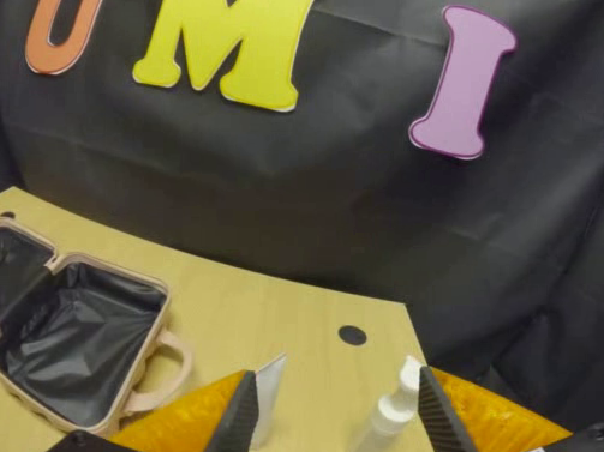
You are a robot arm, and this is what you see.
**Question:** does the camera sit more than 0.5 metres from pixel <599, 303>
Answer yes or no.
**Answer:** yes

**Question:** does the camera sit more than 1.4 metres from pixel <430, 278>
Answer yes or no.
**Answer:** no

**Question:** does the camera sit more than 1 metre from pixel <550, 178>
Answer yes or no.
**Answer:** no

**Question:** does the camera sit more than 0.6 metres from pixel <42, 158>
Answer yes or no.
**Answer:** yes

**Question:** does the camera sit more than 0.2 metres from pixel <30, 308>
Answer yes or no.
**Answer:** yes

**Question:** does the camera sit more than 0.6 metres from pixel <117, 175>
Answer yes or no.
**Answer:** yes

